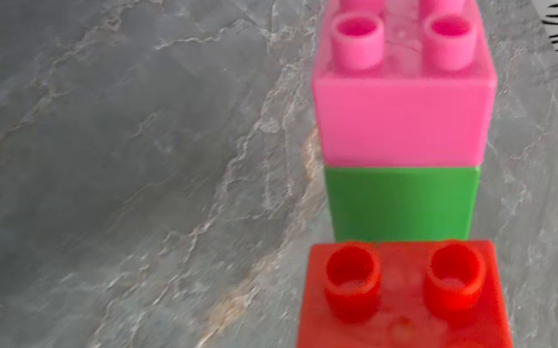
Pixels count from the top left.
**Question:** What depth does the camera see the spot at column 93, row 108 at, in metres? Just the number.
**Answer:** 0.191

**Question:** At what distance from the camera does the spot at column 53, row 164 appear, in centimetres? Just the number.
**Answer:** 18.1

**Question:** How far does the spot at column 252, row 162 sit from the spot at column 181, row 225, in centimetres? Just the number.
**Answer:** 4.1

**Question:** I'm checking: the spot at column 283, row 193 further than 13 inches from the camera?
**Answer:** no

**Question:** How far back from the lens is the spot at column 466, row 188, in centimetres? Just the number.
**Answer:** 8.2

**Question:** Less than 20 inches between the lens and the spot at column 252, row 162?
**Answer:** yes

